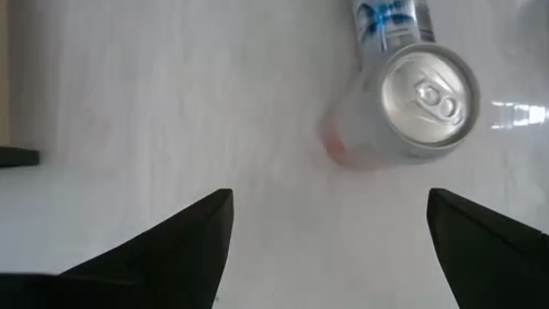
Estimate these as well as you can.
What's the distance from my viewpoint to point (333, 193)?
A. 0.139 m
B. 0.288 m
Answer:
B. 0.288 m
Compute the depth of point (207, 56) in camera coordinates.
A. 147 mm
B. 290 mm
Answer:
B. 290 mm
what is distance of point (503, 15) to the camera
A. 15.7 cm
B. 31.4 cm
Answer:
B. 31.4 cm
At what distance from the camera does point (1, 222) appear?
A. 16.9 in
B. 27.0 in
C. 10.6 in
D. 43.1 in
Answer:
C. 10.6 in
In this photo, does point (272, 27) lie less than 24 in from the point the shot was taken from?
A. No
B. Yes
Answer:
B. Yes
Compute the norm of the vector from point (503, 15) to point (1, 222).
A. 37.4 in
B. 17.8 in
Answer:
B. 17.8 in
